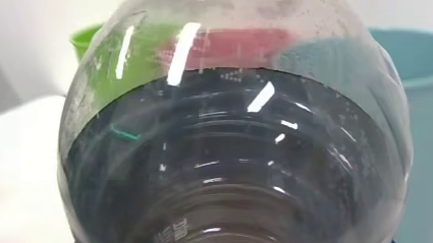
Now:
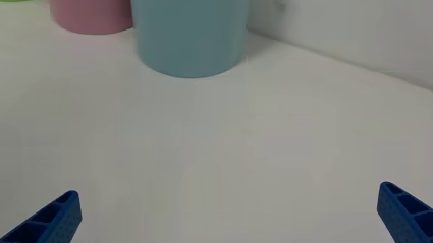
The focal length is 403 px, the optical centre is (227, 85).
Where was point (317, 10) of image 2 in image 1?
out of view
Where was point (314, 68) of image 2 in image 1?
out of view
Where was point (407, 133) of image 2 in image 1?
out of view
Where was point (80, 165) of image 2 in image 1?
out of view
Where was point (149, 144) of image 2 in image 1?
out of view
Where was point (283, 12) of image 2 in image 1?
out of view
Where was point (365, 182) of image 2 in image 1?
out of view
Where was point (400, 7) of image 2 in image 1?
out of view
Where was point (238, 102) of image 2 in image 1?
out of view
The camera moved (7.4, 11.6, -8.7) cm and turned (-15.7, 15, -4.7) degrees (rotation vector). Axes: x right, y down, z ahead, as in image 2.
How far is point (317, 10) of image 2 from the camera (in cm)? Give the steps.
In image 1: out of view, so can't triangulate
Depth by eye ≈ 54.5 cm
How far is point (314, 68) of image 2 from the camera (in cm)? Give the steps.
In image 1: out of view, so can't triangulate
Depth by eye ≈ 53.6 cm
